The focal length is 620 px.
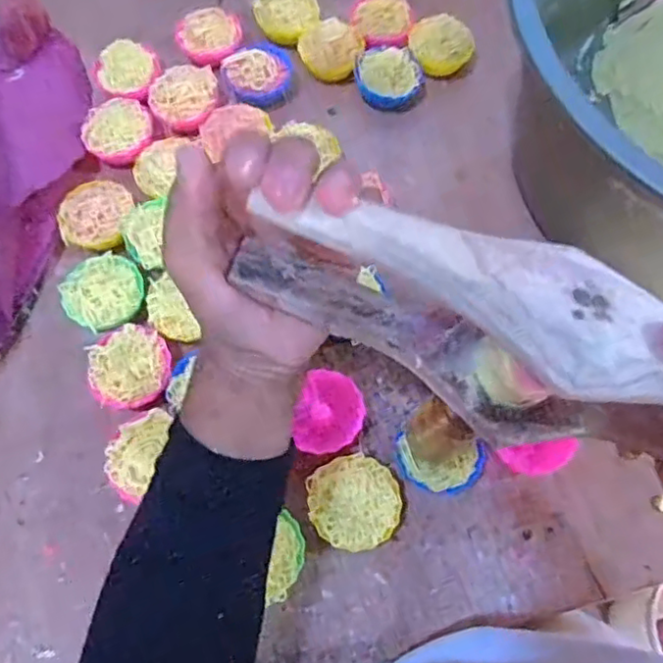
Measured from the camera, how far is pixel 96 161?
537 mm

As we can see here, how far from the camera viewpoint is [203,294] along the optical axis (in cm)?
27.9

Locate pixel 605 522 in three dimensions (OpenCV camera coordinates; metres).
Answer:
(0.191, 0.133, 0.434)

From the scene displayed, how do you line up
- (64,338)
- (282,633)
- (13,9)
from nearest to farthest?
(282,633)
(64,338)
(13,9)

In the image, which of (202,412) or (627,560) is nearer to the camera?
(202,412)

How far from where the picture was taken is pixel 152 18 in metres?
0.622

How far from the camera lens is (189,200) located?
0.824ft

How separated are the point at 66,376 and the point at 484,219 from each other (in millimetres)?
367

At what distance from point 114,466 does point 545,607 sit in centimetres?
30.5

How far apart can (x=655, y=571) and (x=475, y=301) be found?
0.973 feet

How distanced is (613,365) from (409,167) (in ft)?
1.166

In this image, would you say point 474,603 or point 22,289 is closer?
point 474,603

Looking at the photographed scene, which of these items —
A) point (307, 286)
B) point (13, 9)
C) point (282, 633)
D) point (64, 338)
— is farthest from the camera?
point (13, 9)

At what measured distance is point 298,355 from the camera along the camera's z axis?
0.303 meters

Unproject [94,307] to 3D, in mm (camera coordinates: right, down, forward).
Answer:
(-178, -18, 469)

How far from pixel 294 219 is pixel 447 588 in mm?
297

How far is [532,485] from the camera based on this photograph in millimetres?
446

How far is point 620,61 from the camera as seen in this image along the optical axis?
0.584 meters

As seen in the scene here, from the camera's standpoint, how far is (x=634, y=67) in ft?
1.875

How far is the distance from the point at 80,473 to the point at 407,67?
436 mm

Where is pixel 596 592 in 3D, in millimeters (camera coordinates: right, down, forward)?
(178, 175, 418)

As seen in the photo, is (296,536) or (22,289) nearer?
(296,536)

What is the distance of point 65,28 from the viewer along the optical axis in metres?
0.607
